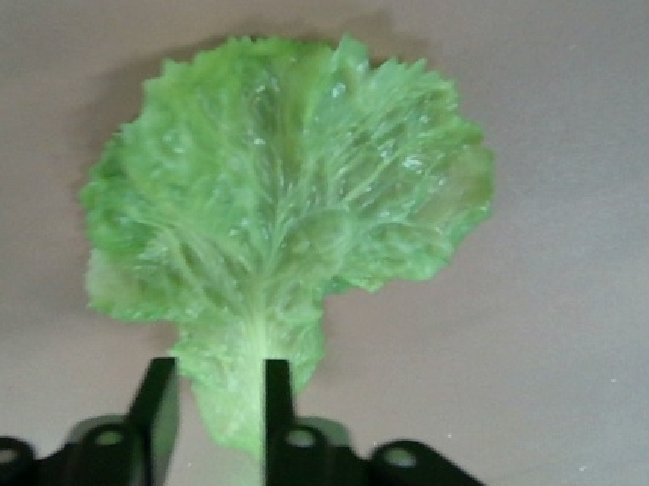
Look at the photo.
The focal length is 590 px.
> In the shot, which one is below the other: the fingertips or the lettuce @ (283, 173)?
the fingertips
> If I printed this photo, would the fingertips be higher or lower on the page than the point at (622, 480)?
higher
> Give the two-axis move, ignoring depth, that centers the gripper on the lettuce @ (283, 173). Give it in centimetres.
right 1.6 centimeters / up 6.4 centimeters
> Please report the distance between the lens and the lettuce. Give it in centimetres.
14.6 centimeters
